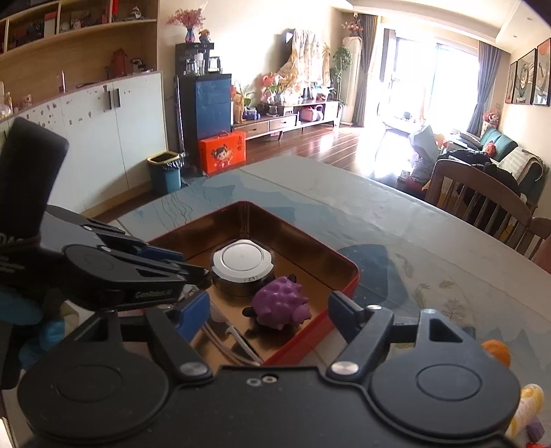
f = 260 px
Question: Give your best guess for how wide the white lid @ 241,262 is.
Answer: approximately 0.07 m

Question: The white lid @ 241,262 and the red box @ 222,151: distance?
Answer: approximately 2.20 m

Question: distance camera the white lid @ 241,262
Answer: approximately 0.29 m

